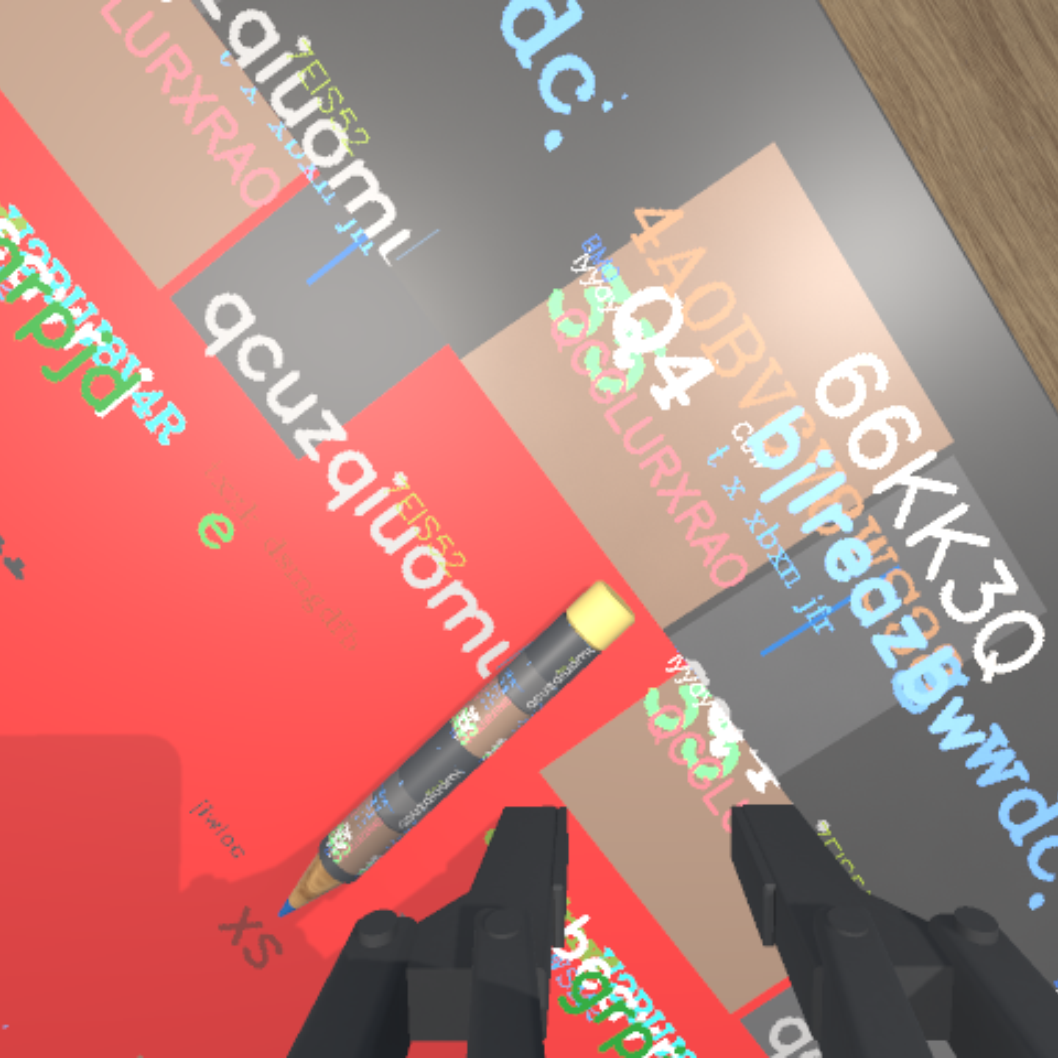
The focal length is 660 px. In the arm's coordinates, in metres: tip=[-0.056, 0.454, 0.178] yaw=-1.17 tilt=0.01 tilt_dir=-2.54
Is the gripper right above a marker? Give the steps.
Marker: pixel (466, 741)
Where the gripper would land: (621, 670)
Offset right in the image ≈ -0.044 m
Offset up in the image ≈ -0.014 m
Image right, in the arm's axes = (cos(yaw), sin(yaw)) = (cos(-1.17), sin(-1.17)) = (0.390, -0.921)
Image up, in the arm's axes = (-sin(yaw), cos(yaw)) = (0.921, 0.390)
Move = offset right × image right + offset up × image up = -0.044 × (0.390, -0.921) + (-0.014) × (0.921, 0.390) = (-0.030, 0.035) m
New position = tip + move = (-0.056, 0.454) + (-0.030, 0.035) = (-0.086, 0.489) m
Distance to move = √((-0.030)² + 0.035²) = 0.046 m
Lined up (within 0.02 m)? 0.046 ≥ 0.02, so no
